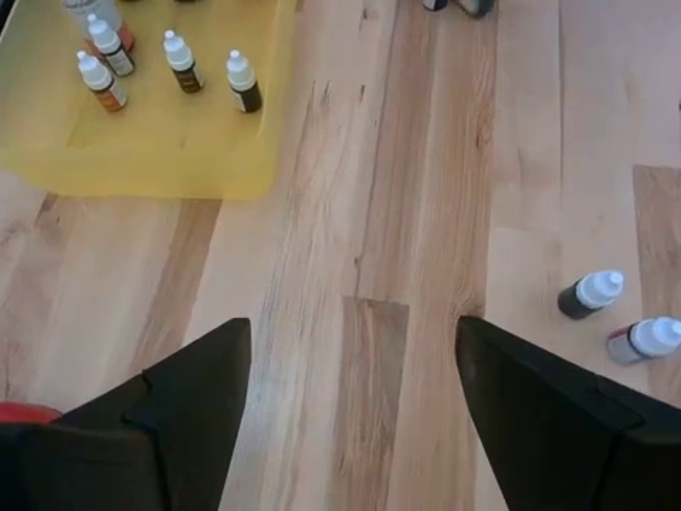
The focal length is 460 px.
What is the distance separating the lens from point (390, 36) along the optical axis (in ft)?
1.17

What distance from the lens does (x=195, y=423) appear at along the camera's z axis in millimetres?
70

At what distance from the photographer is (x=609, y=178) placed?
11.91 inches

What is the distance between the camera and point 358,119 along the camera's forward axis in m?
0.33

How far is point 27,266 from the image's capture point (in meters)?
0.29

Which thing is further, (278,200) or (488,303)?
(278,200)

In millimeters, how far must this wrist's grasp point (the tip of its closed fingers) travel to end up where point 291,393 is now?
163

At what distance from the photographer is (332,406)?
256 mm

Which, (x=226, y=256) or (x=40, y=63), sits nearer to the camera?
(x=226, y=256)

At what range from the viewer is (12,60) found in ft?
0.98

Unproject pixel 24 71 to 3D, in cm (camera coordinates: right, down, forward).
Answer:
(-22.2, -12.9, 30.9)

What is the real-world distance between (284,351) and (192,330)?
5.9 centimetres

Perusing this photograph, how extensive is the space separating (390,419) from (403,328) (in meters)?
0.05

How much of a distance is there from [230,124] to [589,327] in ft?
0.88

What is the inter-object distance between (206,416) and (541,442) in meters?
0.05

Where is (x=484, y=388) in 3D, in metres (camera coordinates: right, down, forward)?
(0.028, 0.026, 0.092)

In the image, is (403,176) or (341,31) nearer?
(403,176)

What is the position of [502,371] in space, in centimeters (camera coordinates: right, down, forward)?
(2.9, 2.1, 8.5)

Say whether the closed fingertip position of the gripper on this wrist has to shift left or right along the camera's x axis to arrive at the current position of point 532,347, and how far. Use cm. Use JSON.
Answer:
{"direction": "right", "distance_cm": 3.3}

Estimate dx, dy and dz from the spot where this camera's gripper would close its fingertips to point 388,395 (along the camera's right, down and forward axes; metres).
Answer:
(0.022, 0.058, 0.147)

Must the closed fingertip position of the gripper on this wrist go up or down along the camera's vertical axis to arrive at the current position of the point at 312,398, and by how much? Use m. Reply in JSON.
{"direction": "down", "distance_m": 0.060}

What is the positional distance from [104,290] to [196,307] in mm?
64

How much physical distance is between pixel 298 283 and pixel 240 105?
140 millimetres

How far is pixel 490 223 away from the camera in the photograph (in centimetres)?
29.4

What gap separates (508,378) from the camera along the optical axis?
0.08m
